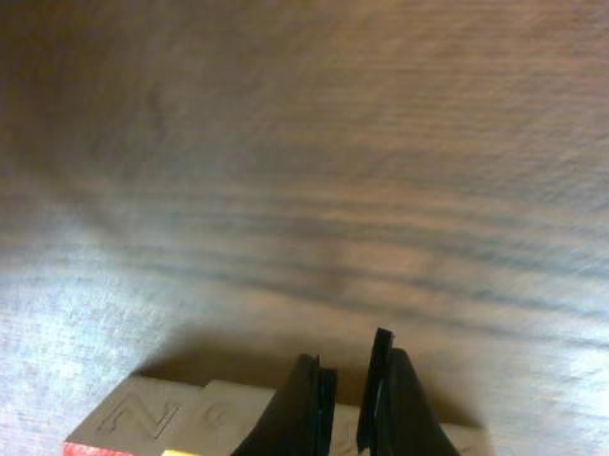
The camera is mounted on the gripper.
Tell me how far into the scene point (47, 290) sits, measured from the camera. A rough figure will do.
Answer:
0.14 metres
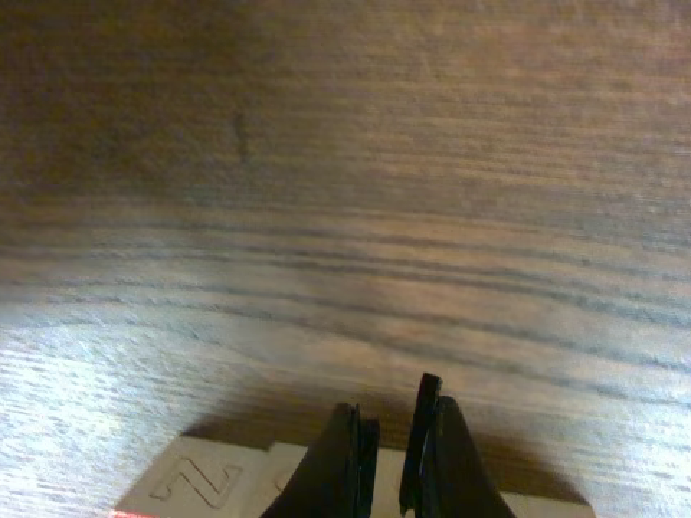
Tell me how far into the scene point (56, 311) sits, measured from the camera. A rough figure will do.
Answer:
0.14 metres
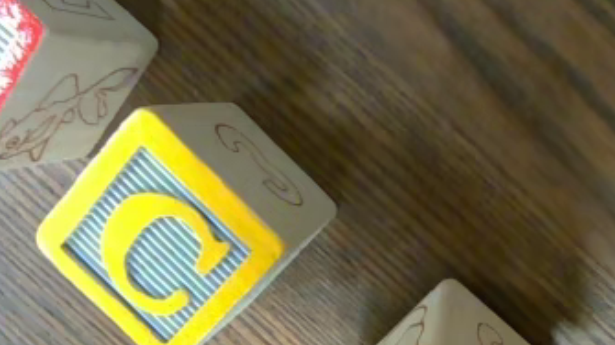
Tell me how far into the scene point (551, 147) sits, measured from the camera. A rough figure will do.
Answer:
0.10 metres
